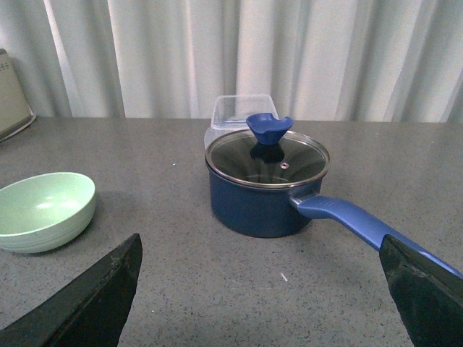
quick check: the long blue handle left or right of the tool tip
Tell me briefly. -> right
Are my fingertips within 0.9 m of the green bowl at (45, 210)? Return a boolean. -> true
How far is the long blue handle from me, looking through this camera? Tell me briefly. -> About 0.253 m.
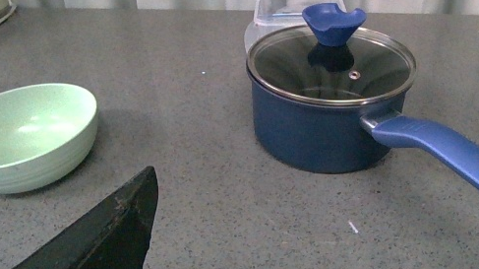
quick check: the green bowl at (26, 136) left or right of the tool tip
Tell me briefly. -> left
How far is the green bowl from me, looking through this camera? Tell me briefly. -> About 0.405 m.
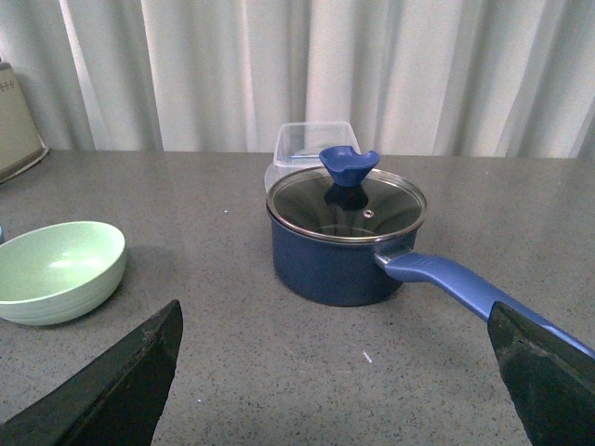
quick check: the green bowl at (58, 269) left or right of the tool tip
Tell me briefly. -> left
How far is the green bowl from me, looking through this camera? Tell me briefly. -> About 0.406 m.
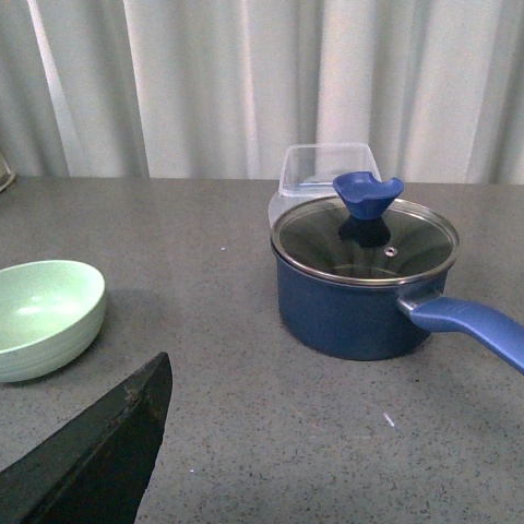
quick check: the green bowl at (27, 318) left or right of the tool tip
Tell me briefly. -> left
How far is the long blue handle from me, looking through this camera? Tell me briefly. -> About 0.242 m.
